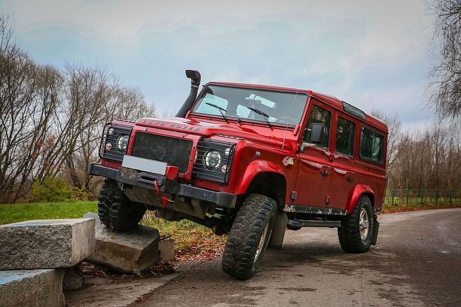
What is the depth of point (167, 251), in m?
6.78
